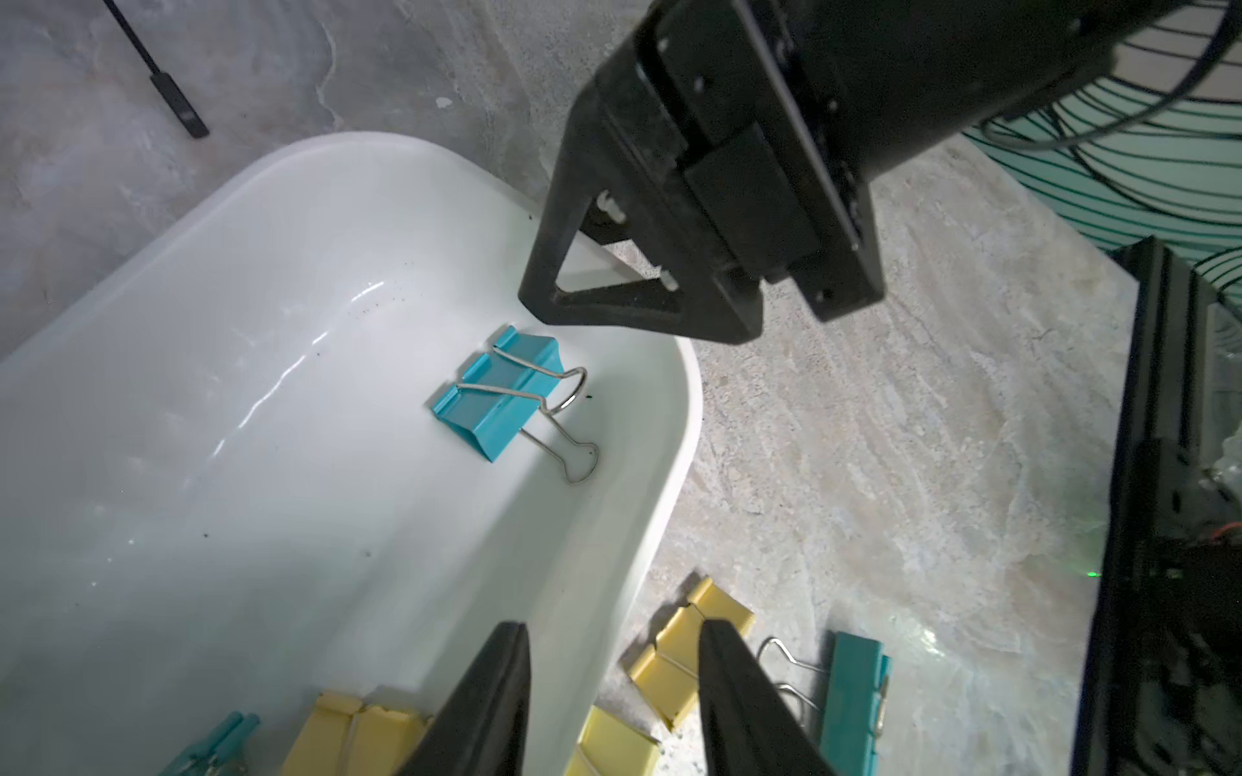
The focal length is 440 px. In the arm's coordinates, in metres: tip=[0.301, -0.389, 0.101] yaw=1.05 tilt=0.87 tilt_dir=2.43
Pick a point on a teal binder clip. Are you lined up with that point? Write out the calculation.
Teal binder clip: pixel (506, 383)
Going straight down, the gripper lands at: (592, 630)
Error right in the image ≈ -0.029 m
Error up in the image ≈ 0.083 m
Image right, in the arm's axes = (cos(yaw), sin(yaw)) = (cos(1.05), sin(1.05)) = (0.498, 0.867)
Image up, in the arm's axes = (-sin(yaw), cos(yaw)) = (-0.867, 0.498)
Move = error right × image right + error up × image up = -0.029 × (0.498, 0.867) + 0.083 × (-0.867, 0.498) = (-0.086, 0.016) m
Target = tip + move = (0.301, -0.389) + (-0.086, 0.016) = (0.215, -0.373) m
Length of the move = √((-0.086)² + 0.016²) = 0.087 m
Lined up (within 0.02 m)? 0.087 ≥ 0.02, so no
